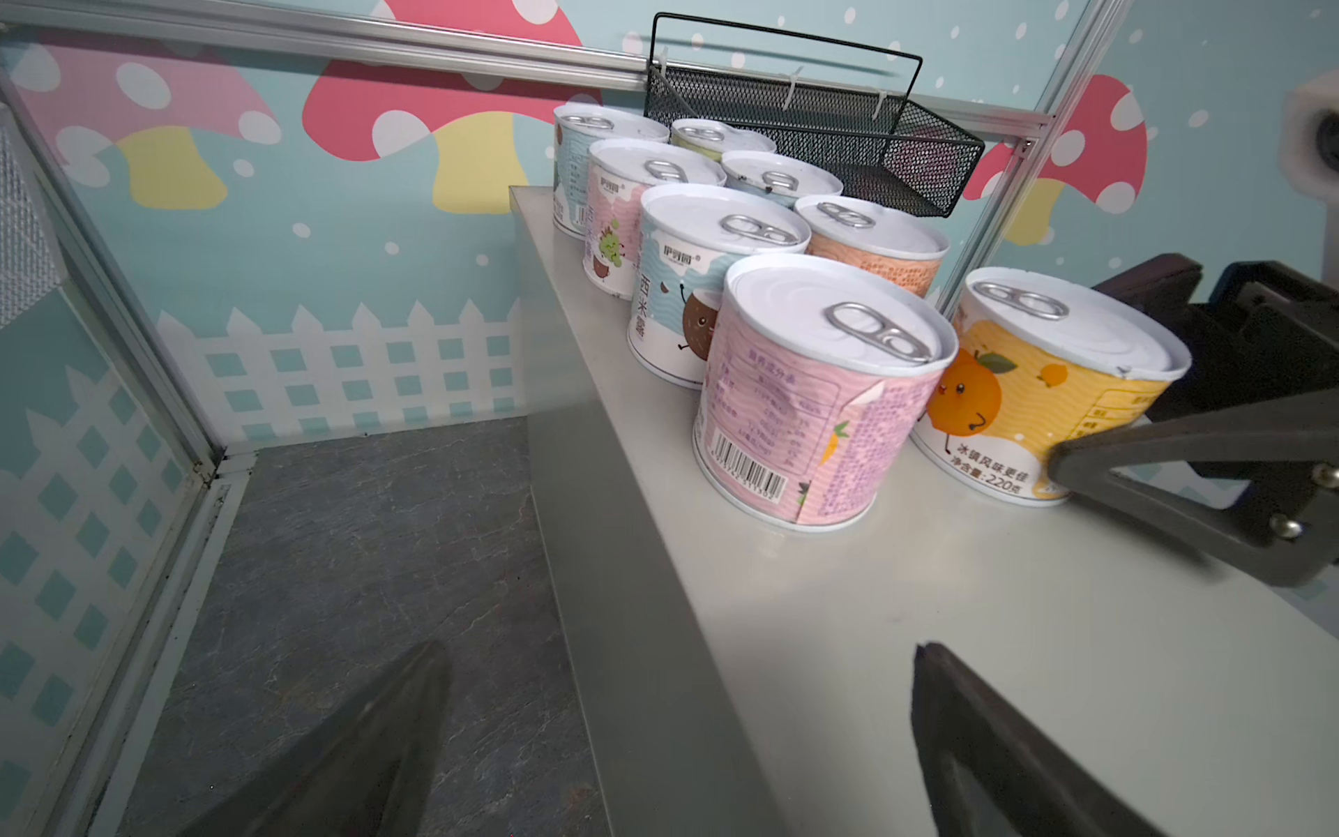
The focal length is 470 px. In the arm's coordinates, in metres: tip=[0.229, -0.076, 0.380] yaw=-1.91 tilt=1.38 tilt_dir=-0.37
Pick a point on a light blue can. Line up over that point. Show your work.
Light blue can: pixel (704, 224)
Going straight down, the gripper lands at: (659, 728)
Gap right in the image ≈ 0.008 m
Gap up in the image ≈ 0.150 m
Image right, in the arm's axes = (cos(yaw), sin(yaw)) = (cos(-1.91), sin(-1.91)) = (-0.333, -0.943)
Image up, in the arm's axes = (-sin(yaw), cos(yaw)) = (0.943, -0.333)
Move = gap right × image right + gap up × image up = 0.008 × (-0.333, -0.943) + 0.150 × (0.943, -0.333) = (0.139, -0.057) m
Goal = tip + move = (0.229, -0.076) + (0.139, -0.057) = (0.368, -0.133) m
Length of the move = √(0.139² + (-0.057)²) = 0.150 m
Already lined up (within 0.02 m)? 0.150 ≥ 0.02, so no
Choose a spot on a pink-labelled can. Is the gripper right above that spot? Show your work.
Pink-labelled can: pixel (834, 350)
Going straight down, the gripper lands at: (659, 728)
Gap right in the image ≈ 0.040 m
Gap up in the image ≈ 0.067 m
Image right, in the arm's axes = (cos(yaw), sin(yaw)) = (cos(-1.91), sin(-1.91)) = (-0.333, -0.943)
Image up, in the arm's axes = (-sin(yaw), cos(yaw)) = (0.943, -0.333)
Move = gap right × image right + gap up × image up = 0.040 × (-0.333, -0.943) + 0.067 × (0.943, -0.333) = (0.050, -0.060) m
Goal = tip + move = (0.229, -0.076) + (0.050, -0.060) = (0.279, -0.136) m
Length of the move = √(0.050² + (-0.060)²) = 0.078 m
Lined up (within 0.02 m)? 0.078 ≥ 0.02, so no
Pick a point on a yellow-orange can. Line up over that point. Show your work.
Yellow-orange can: pixel (1062, 367)
Going straight down, the gripper lands at: (659, 728)
Gap right in the image ≈ 0.126 m
Gap up in the image ≈ 0.085 m
Image right, in the arm's axes = (cos(yaw), sin(yaw)) = (cos(-1.91), sin(-1.91)) = (-0.333, -0.943)
Image up, in the arm's axes = (-sin(yaw), cos(yaw)) = (0.943, -0.333)
Move = gap right × image right + gap up × image up = 0.126 × (-0.333, -0.943) + 0.085 × (0.943, -0.333) = (0.038, -0.147) m
Goal = tip + move = (0.229, -0.076) + (0.038, -0.147) = (0.267, -0.223) m
Length of the move = √(0.038² + (-0.147)²) = 0.152 m
Already lined up (within 0.02 m)? 0.152 ≥ 0.02, so no
